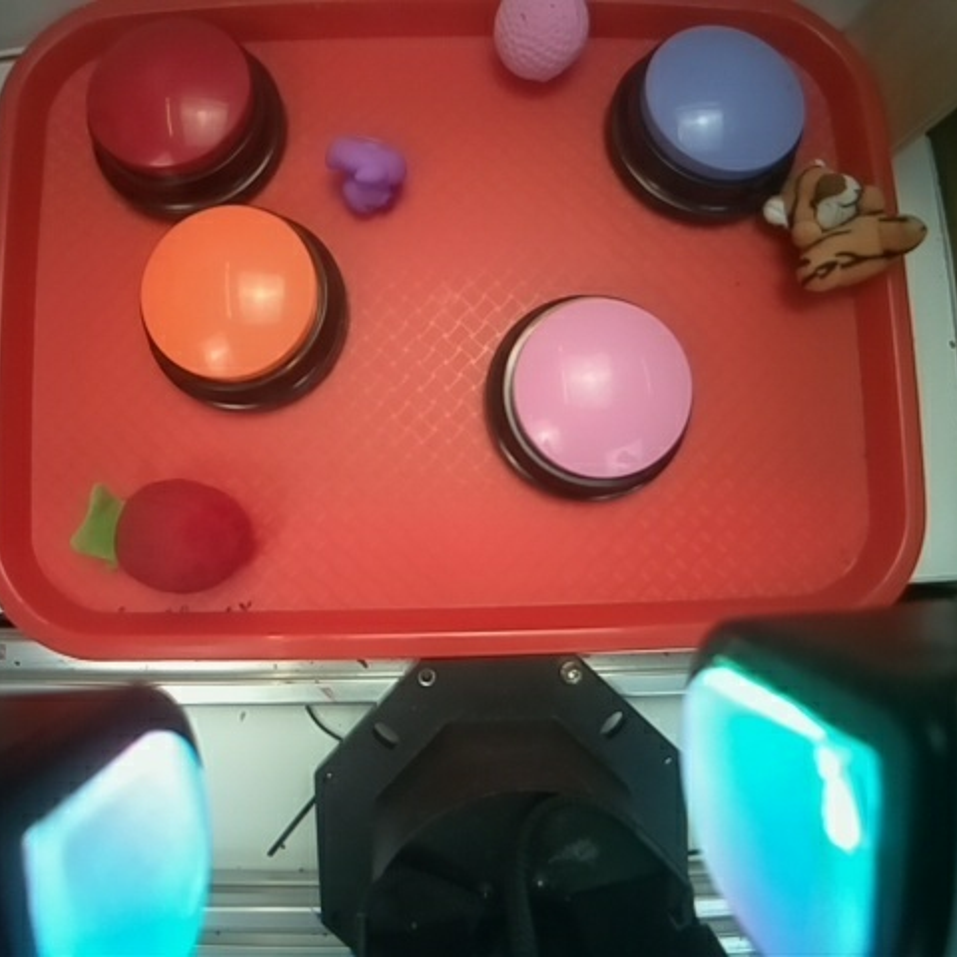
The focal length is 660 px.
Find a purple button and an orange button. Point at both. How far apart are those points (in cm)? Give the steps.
Purple button: at (718, 106), depth ≈ 26.2 cm
Orange button: at (234, 298), depth ≈ 25.1 cm
Difference across the image ≈ 21.2 cm
Depth difference = 26.2 - 25.1 = 1.1 cm
Total distance = √(difference across the image² + depth difference²) = √(21.2² + 1.1²) = 21.2 cm
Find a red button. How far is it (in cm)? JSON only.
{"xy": [170, 102], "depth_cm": 26.0}
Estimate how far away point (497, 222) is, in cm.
29.2
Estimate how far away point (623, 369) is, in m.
0.25
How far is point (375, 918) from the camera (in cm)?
21.0
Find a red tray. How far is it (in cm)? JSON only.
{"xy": [447, 579], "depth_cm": 28.3}
